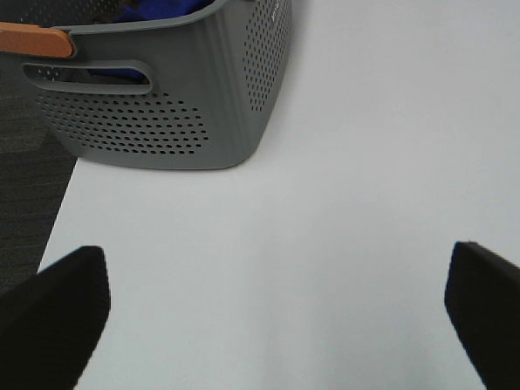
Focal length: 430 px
Input: how much further does the gripper need to advance to be level with the orange handle at (31, 38)
Give it in cm.
Output: Still 24.7 cm.
Input: Relative to the claw's center line in the wrist camera, how far up or down is the orange handle at (31, 38)? Give it in cm.
Output: Nudge it 4.2 cm up.
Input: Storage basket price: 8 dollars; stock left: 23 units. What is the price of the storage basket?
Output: 8 dollars
Input: distance left right from fingers to the orange handle at (31, 38)? Give it in cm.
Output: 18.5 cm left, more or less.
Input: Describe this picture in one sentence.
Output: A grey plastic basket with small holes, holding something dark blue and with an orange object at its edge, sits on a plain white surface, with dark gripper fingers at the left and right edges of the view.
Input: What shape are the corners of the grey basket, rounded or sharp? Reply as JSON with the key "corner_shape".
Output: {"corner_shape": "rounded"}
